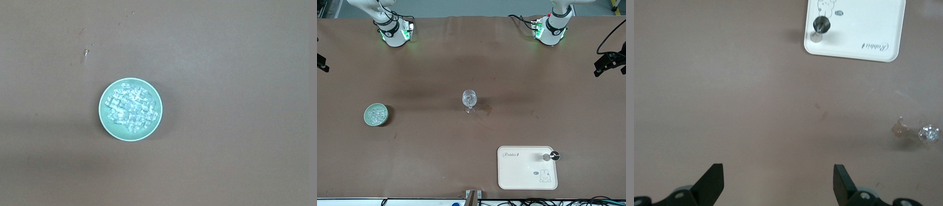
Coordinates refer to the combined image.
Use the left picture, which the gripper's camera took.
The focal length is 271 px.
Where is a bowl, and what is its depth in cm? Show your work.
Position in the image: (131, 109)
Opposite edges: (98, 109), (162, 109)
Size in the image = 162 − 98 = 64 px
Real size ≈ 13.9 cm
Distance from the camera = focal length × real size ÷ size in the image = 271 × 13.9 ÷ 64 = 58.9 cm
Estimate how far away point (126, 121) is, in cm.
60.5
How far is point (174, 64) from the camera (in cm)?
60.6
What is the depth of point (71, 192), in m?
0.658
